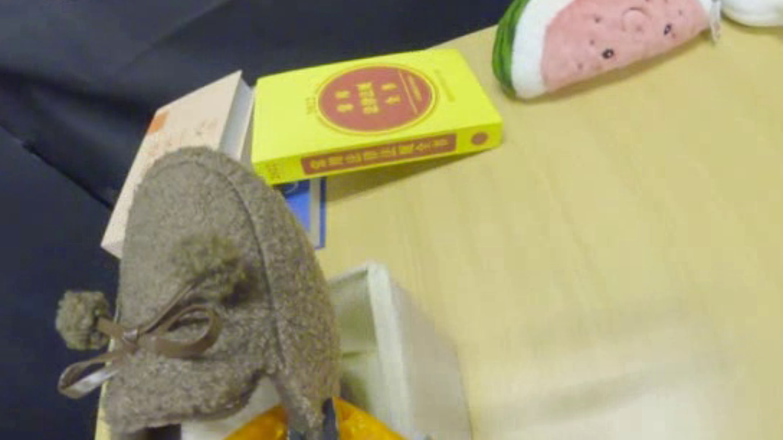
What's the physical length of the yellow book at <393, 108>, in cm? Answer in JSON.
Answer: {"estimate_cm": 25.8}
